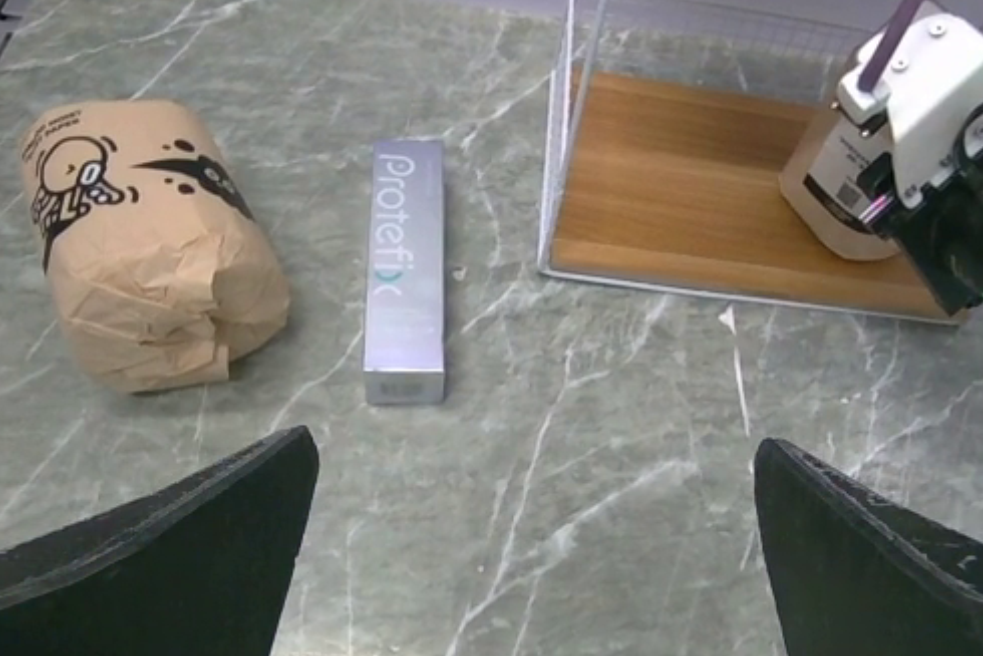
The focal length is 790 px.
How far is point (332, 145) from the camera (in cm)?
53.7
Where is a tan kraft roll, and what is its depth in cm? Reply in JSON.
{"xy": [161, 269], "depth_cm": 34.9}
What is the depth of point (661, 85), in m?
0.604
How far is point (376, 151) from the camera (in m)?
0.489
